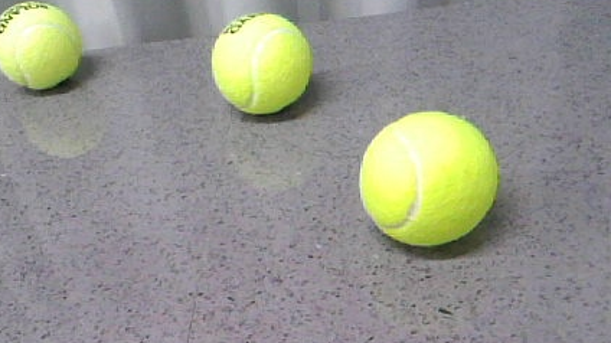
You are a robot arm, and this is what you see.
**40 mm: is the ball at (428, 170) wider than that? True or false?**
true

